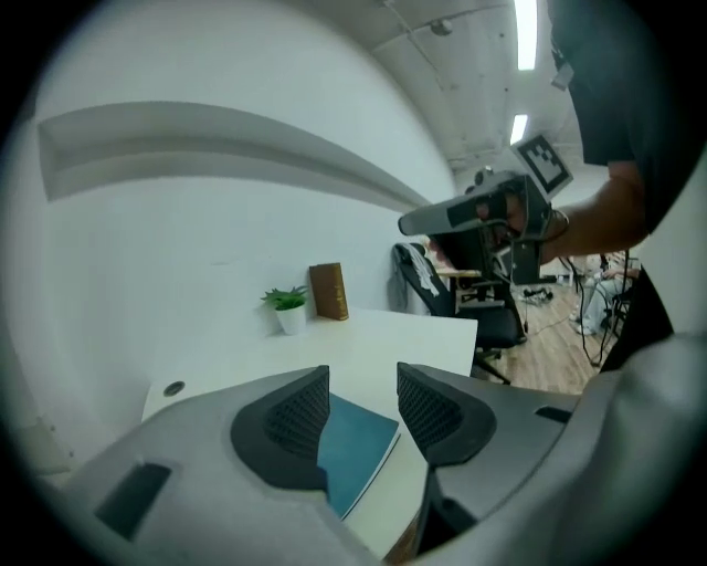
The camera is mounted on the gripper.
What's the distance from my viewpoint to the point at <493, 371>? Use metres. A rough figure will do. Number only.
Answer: 0.90
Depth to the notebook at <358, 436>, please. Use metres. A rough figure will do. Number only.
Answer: 0.17
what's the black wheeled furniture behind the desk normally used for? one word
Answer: sitting
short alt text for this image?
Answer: Gripper view over a white desk
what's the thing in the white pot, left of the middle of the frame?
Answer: a small green plant
